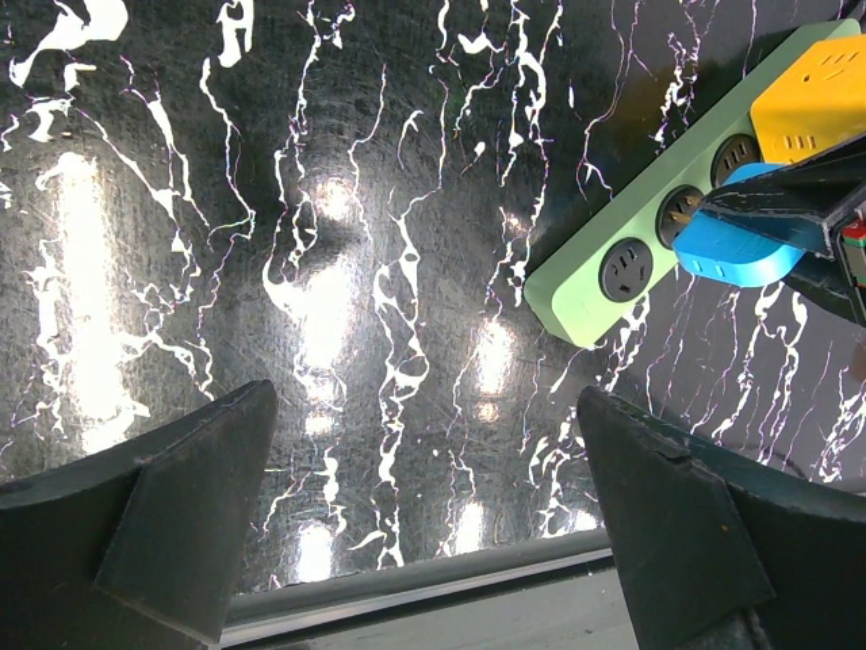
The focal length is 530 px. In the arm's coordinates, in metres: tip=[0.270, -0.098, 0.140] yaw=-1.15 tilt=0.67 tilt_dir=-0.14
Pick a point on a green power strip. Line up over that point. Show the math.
Green power strip: pixel (563, 291)
Going straight down, the gripper lands at: (328, 293)
Gap right in the image ≈ 0.120 m
Gap up in the image ≈ -0.002 m
Image right, in the arm's axes = (cos(yaw), sin(yaw)) = (cos(-1.15), sin(-1.15)) = (0.408, -0.913)
Image up, in the arm's axes = (-sin(yaw), cos(yaw)) = (0.913, 0.408)
Move = gap right × image right + gap up × image up = 0.120 × (0.408, -0.913) + (-0.002) × (0.913, 0.408) = (0.047, -0.110) m
New position = tip + move = (0.270, -0.098) + (0.047, -0.110) = (0.317, -0.208) m
Distance to move = √(0.047² + (-0.110)²) = 0.120 m
Already lined up (within 0.02 m)? 0.120 ≥ 0.02, so no
